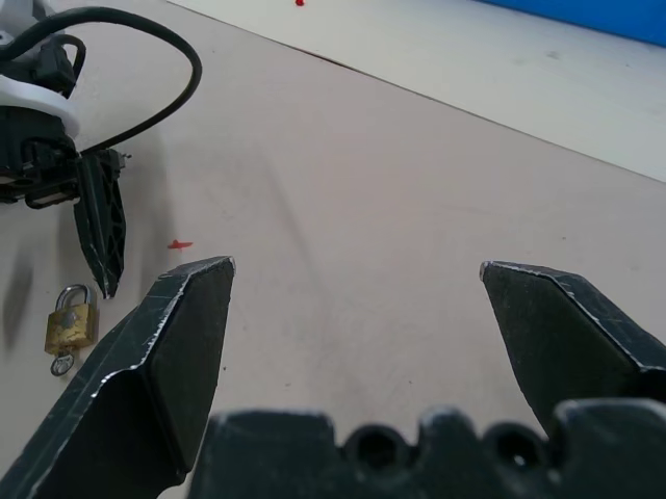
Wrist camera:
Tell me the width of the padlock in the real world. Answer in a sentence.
Edge to edge, the padlock spans 1.0 inches.
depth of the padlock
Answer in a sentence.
The z-distance from the camera to the padlock is 8.6 inches.
